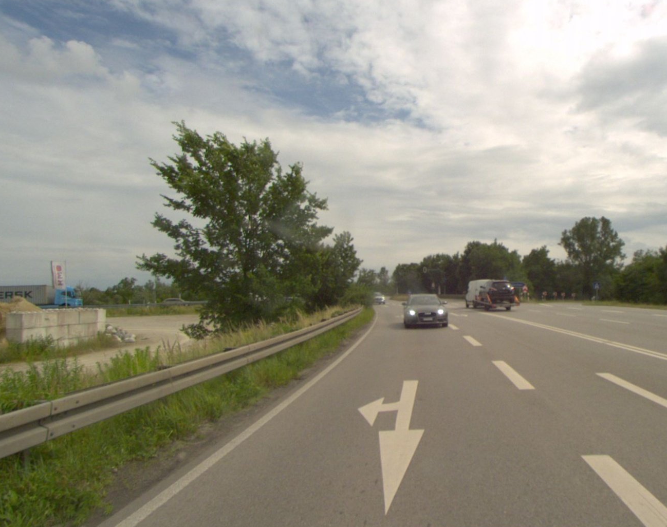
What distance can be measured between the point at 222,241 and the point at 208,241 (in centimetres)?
248

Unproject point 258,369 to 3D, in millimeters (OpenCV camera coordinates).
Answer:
(-1248, 1911, 8841)

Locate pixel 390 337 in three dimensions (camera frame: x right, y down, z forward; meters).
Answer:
(2.22, 2.74, 17.22)

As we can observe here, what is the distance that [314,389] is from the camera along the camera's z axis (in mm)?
8453

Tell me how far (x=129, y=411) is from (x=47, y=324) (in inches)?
1101

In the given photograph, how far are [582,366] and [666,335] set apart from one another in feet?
23.2

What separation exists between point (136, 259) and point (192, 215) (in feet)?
8.65

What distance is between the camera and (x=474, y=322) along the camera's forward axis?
2280cm

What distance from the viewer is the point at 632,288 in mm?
51182

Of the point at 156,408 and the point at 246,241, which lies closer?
the point at 156,408

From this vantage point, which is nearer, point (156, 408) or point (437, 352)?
point (156, 408)

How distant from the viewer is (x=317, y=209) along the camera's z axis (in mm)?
17244

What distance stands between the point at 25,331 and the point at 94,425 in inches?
1073

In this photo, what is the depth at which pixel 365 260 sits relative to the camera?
187 ft

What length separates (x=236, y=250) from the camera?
58.2ft

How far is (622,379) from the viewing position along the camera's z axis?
7248 mm

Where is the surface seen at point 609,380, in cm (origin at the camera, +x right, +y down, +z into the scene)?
(488, 206, 733)

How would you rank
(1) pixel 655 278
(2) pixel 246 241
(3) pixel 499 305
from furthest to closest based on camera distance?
1. (1) pixel 655 278
2. (3) pixel 499 305
3. (2) pixel 246 241

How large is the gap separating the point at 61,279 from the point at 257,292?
6619 centimetres

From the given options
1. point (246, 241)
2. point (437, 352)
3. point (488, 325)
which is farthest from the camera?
point (488, 325)

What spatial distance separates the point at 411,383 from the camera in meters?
8.34

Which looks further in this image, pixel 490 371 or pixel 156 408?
pixel 490 371

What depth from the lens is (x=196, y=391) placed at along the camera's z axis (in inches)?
249
